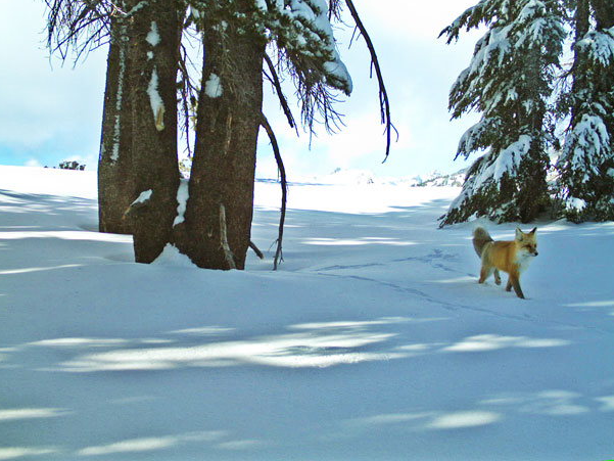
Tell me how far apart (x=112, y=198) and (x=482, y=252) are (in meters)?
5.99

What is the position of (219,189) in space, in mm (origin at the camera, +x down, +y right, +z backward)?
(-460, -986, -5342)

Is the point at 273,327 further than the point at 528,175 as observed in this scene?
No

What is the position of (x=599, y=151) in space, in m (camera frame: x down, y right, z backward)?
(-1.71, 6.35, -10.29)

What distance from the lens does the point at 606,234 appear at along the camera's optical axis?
7.99 metres

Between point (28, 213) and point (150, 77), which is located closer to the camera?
point (150, 77)

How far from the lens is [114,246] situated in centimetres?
644

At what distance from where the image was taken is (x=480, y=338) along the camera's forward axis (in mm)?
3567

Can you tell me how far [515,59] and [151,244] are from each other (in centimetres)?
979

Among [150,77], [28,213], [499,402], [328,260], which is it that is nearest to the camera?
[499,402]

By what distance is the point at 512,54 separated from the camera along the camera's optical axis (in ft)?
37.3

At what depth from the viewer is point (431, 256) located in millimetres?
7363

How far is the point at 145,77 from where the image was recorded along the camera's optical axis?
218 inches

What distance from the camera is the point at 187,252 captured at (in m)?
5.39

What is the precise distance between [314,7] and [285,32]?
1.57ft

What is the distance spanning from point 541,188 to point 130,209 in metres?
9.80

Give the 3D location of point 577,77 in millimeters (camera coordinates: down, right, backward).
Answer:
(-3603, 6361, -11084)

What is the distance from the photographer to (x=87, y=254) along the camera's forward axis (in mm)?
5797

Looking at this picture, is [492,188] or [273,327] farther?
[492,188]

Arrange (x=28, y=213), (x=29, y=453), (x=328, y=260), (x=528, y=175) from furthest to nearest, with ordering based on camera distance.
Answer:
(x=528, y=175)
(x=28, y=213)
(x=328, y=260)
(x=29, y=453)

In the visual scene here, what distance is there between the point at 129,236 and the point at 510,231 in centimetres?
778

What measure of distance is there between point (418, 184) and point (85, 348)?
25314mm

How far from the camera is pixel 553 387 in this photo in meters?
2.80
